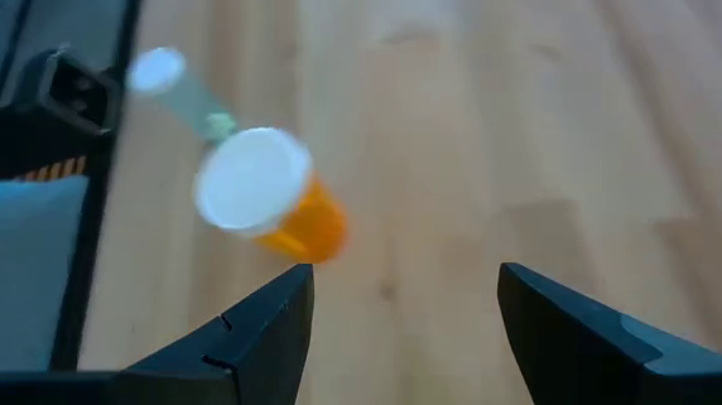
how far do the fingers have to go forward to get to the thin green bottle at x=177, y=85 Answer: 12.8 cm
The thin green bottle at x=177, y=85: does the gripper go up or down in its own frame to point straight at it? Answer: up
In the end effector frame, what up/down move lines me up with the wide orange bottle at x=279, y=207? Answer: up by 0.6 cm
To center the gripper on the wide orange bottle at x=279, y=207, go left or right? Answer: left
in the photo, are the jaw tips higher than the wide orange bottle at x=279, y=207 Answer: no
